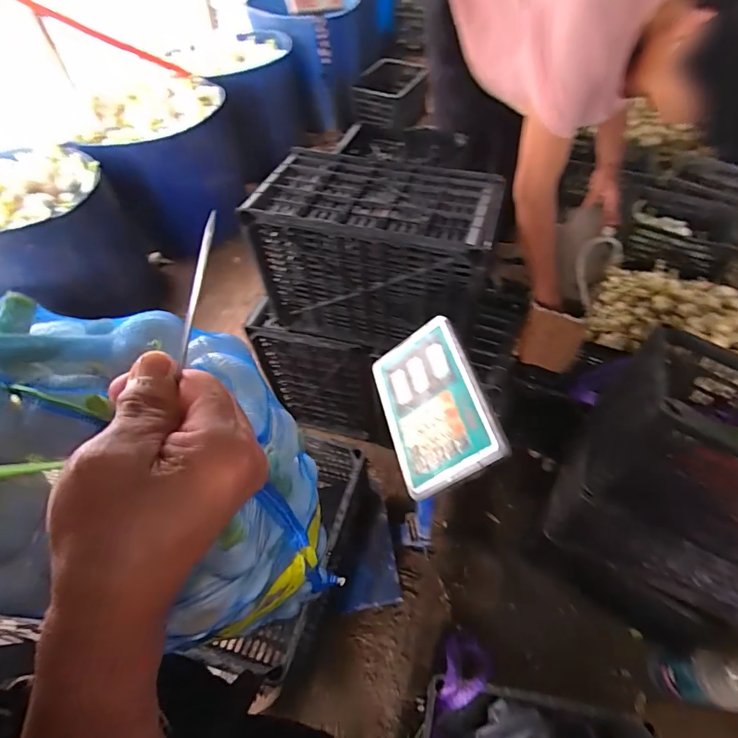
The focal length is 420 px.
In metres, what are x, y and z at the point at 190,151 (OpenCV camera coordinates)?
(-0.585, -0.721, 1.487)

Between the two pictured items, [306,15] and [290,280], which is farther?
[306,15]

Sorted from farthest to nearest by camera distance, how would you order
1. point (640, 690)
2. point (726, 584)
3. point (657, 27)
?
point (640, 690) > point (726, 584) > point (657, 27)

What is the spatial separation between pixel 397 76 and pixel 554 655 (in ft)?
8.65

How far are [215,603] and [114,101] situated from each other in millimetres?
1750

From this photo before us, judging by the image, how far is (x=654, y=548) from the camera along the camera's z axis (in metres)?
0.79

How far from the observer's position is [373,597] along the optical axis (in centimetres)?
94.3

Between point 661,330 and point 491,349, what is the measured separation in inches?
13.46

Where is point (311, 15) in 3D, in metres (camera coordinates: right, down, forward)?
(-0.227, -1.462, 1.830)

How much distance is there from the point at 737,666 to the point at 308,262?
115.3cm

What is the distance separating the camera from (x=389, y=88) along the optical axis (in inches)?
91.54

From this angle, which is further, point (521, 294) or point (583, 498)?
point (521, 294)

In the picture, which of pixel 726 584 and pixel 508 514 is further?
pixel 508 514

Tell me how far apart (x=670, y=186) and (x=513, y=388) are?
5.779 feet

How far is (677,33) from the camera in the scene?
0.63 metres

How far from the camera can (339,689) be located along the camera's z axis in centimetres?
94.4

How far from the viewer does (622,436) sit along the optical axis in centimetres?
72.7

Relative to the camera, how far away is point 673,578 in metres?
0.85

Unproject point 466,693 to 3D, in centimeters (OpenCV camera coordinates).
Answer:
(20.2, 66.2, 82.5)

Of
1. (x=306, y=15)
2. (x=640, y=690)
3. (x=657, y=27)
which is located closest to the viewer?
(x=657, y=27)

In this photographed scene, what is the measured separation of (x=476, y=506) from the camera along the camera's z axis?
4.019 ft

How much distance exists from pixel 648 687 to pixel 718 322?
1.14 m

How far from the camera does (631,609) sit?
106.1 cm
